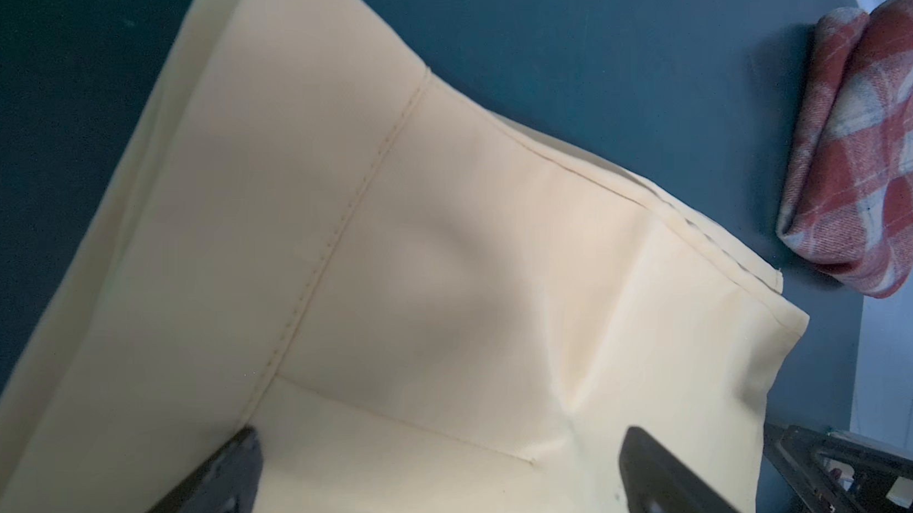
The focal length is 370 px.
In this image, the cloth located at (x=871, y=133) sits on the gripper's right.
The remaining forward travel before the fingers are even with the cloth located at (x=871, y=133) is 23.0 centimetres.
